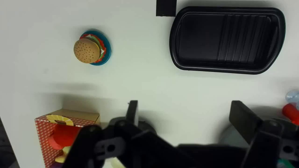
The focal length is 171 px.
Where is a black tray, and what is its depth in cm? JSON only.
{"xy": [198, 39], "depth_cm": 44.3}
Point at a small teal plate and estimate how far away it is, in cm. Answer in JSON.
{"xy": [107, 52], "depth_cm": 49.0}
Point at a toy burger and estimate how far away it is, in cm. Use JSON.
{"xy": [87, 49], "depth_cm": 44.0}
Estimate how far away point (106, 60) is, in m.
0.500
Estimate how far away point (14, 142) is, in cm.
72.7
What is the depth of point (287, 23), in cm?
40.2
